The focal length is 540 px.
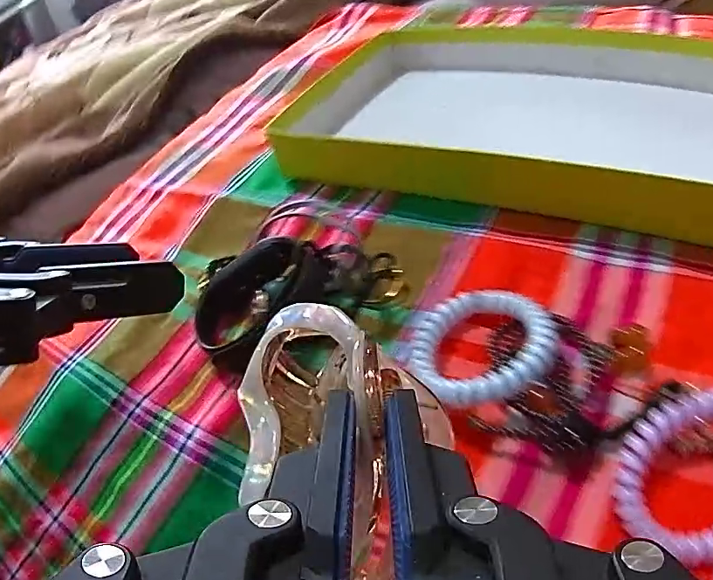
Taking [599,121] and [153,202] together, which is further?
[153,202]

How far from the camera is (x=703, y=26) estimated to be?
0.313 metres

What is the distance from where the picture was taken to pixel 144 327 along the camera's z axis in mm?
258

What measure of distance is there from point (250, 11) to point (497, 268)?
0.657m

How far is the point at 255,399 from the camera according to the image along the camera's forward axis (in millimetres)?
141

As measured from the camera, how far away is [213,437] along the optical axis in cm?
19.8

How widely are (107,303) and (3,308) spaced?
4.7 cm

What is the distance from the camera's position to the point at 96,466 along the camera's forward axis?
202mm

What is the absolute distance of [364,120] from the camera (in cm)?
33.6

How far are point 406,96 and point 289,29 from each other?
1.025 feet

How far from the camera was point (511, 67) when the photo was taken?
331 millimetres

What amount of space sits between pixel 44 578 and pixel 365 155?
0.805 ft

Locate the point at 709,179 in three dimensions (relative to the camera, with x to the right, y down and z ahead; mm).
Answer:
(170, -52, 214)

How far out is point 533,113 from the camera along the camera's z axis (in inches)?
11.38

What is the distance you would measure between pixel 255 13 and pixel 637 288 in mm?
687

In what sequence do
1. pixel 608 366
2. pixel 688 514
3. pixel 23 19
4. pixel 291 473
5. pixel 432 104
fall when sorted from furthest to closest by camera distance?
pixel 23 19 > pixel 432 104 > pixel 608 366 > pixel 688 514 > pixel 291 473

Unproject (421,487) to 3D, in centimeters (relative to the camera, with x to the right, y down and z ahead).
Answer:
(1.0, 3.2, 8.3)

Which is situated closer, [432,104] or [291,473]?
[291,473]

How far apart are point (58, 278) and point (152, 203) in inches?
8.23

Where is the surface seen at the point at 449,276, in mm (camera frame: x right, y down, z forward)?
(39, -6, 222)

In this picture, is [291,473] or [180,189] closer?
[291,473]

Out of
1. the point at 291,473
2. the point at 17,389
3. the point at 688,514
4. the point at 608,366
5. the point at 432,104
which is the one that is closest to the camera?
the point at 291,473

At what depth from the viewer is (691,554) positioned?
0.382 feet
